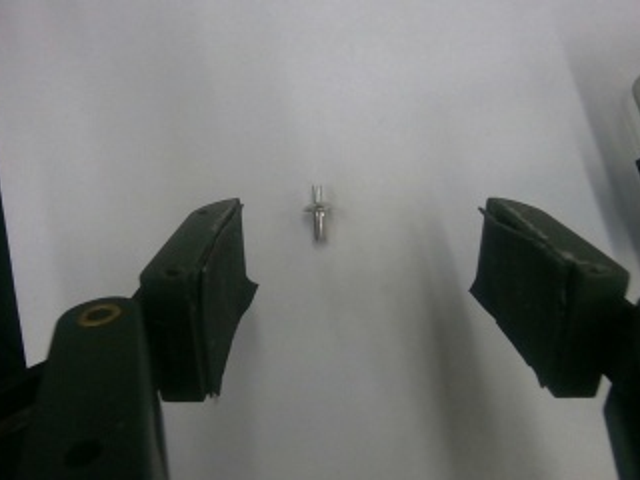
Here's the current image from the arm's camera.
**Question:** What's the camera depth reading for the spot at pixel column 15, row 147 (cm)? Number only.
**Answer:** 15.3

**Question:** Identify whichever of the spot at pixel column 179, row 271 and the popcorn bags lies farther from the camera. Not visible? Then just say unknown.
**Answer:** unknown

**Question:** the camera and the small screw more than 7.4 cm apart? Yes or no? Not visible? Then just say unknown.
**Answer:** Yes.

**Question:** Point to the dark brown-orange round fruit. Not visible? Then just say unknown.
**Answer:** unknown

